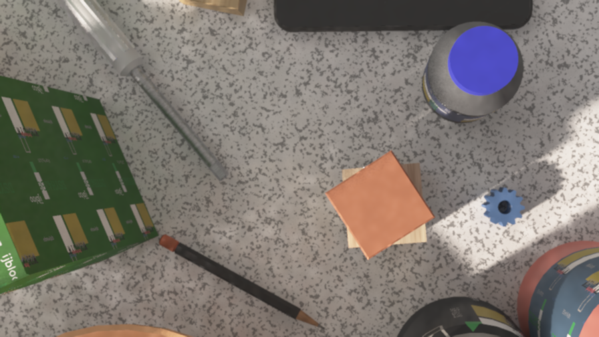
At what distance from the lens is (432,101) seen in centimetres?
46.3

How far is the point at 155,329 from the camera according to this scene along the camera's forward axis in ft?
1.426

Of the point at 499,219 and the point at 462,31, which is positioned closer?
the point at 462,31

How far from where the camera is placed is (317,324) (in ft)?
1.639

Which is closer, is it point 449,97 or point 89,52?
point 449,97

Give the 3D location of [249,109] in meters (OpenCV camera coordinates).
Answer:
(-0.029, -0.035, 0.508)

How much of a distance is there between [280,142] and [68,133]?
0.415 ft

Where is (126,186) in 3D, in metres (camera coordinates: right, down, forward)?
(-0.099, 0.010, 0.493)

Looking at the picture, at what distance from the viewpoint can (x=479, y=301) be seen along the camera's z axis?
1.568 ft

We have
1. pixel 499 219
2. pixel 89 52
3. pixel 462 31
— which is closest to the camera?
pixel 462 31

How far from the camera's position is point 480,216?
1.624ft

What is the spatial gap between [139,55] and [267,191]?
10.9 centimetres

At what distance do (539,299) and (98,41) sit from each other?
28.3 cm

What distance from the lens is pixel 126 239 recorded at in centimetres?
45.3

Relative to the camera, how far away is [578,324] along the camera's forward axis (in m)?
0.350

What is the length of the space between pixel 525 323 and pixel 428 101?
13.2 cm

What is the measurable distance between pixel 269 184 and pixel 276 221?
0.022m

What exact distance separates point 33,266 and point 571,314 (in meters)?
0.222

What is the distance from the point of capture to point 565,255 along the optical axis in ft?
1.488

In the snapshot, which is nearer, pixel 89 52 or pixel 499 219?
pixel 499 219

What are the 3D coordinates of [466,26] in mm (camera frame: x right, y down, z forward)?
(80, -68, 414)

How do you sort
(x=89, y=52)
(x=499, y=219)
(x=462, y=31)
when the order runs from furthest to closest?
(x=89, y=52) > (x=499, y=219) > (x=462, y=31)

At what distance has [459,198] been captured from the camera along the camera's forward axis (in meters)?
0.496
